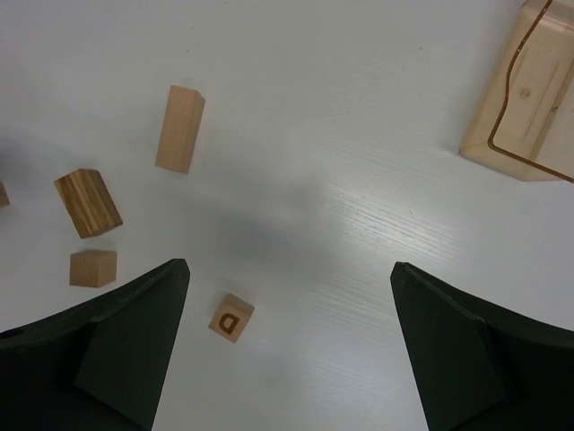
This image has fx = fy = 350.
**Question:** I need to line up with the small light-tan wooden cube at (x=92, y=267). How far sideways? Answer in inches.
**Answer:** left by 7.3 in

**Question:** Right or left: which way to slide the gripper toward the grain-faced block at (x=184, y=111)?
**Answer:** left

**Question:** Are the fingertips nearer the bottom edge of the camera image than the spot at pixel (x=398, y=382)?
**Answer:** no

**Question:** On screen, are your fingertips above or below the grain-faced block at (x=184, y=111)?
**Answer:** below

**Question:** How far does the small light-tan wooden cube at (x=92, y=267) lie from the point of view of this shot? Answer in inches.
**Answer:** 12.9 in

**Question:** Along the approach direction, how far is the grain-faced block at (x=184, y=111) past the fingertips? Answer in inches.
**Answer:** 7.9 in

